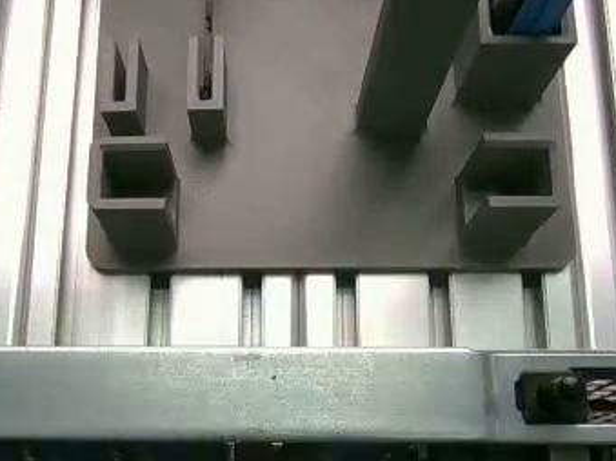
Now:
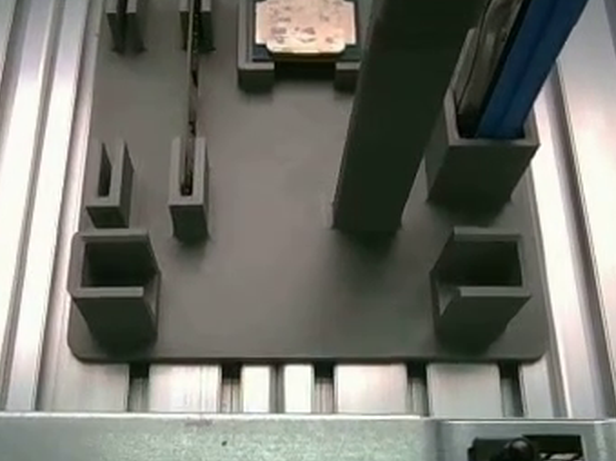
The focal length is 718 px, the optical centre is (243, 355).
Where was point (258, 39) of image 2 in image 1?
out of view
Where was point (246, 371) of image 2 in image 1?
[267, 281]
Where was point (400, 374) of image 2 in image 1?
[422, 284]
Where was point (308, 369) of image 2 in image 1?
[329, 279]
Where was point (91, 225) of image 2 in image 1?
[108, 132]
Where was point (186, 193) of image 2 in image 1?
[205, 97]
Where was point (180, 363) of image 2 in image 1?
[201, 274]
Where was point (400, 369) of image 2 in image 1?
[422, 278]
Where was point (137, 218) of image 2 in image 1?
[153, 123]
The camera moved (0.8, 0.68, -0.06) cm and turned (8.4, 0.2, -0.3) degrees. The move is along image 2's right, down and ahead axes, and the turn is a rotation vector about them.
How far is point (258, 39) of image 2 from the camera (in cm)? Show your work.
Match in image 1: out of view, so can't triangulate
Depth: about 35.5 cm
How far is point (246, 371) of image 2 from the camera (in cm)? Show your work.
Match in image 1: (267, 281)
Lens distortion: small
With the camera's turn undone = (267, 281) rotated by (-8.4, -0.2, 0.3) degrees = (264, 387)
Disparity in x = 264 - 246 = 18 px
Pixels from centre = 264 - 243 = 21 px
Depth = (focal length * move right - pixels from centre * move ahead) / disparity = (718 * 0.8 - 21 * (-0.06)) / 18 = (574.4 - (-1.26)) / 18 = 575.66 / 18 = 32.0 cm
